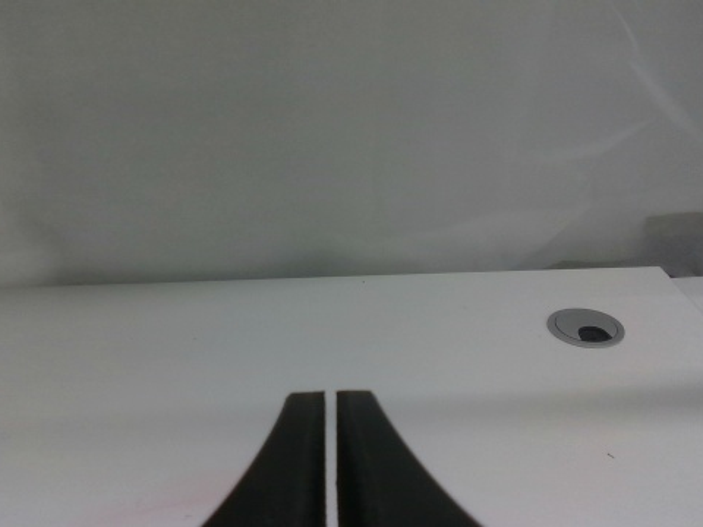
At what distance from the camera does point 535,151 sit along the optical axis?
0.594 meters

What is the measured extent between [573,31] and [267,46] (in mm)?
245

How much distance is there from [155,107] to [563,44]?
0.335 meters

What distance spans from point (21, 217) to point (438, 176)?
0.372 m

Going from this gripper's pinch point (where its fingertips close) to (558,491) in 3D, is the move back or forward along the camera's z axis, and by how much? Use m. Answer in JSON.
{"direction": "forward", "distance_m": 0.254}

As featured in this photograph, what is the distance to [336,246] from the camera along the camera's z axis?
61.3 cm

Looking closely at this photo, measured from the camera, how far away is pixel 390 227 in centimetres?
61.0

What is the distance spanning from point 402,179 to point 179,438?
0.298m

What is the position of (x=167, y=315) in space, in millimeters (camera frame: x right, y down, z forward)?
(-156, 44, 551)

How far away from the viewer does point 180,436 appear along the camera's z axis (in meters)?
0.413

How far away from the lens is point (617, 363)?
0.479m

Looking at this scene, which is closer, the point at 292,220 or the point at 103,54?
the point at 103,54

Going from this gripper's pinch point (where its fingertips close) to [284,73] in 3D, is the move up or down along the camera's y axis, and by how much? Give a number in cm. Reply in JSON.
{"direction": "up", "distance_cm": 18.6}

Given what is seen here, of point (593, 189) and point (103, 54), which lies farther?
point (593, 189)

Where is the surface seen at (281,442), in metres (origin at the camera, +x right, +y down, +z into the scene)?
(-0.010, 0.026, 0.095)

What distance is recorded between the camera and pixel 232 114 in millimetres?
545

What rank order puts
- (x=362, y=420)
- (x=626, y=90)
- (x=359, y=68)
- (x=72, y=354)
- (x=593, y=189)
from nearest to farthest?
(x=362, y=420)
(x=72, y=354)
(x=359, y=68)
(x=626, y=90)
(x=593, y=189)

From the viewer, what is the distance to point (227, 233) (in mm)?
597

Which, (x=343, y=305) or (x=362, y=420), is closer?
(x=362, y=420)

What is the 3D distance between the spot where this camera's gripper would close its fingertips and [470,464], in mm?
294

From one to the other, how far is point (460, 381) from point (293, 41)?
0.289m

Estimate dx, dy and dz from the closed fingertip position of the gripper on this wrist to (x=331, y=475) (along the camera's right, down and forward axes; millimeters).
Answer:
(-7, 65, 186)

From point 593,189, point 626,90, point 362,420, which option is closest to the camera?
point 362,420

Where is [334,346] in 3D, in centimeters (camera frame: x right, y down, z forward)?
(-1.3, 6.3, 50.6)

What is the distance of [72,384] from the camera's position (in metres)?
0.463

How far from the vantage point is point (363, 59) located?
0.534 meters

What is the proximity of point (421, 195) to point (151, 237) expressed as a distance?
247mm
